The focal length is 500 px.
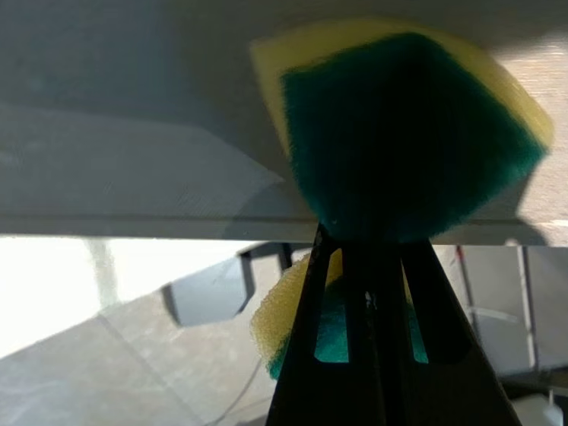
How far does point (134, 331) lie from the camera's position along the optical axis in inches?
55.12

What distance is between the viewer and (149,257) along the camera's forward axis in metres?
0.26

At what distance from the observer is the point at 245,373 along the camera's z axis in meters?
1.54

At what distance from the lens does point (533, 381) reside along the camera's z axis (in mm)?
398

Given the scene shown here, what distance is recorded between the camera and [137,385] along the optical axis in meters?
1.50

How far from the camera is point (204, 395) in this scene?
1.56 m

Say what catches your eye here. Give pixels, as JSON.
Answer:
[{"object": "yellow-and-green sponge", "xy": [398, 134]}]

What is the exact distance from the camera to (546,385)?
0.39 metres

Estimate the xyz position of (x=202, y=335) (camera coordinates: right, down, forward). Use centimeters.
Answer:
(-23.2, 35.6, 144.2)

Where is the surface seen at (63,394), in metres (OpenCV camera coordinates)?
(-0.637, 0.528, 1.466)

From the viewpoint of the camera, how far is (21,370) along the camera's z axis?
1.41 meters

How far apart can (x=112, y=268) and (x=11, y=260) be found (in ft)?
0.15
